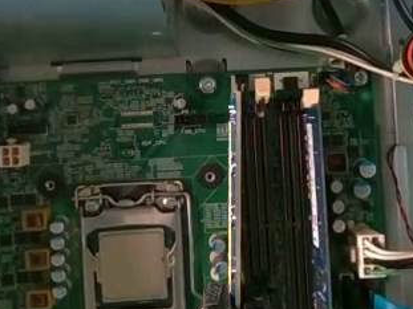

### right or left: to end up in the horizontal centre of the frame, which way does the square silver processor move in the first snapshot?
right

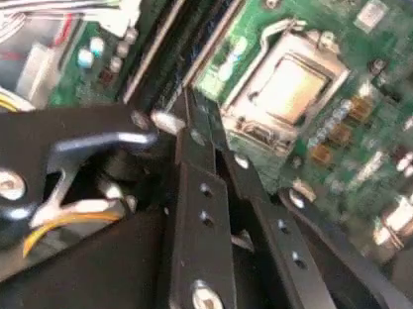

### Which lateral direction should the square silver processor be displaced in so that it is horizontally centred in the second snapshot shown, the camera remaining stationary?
left

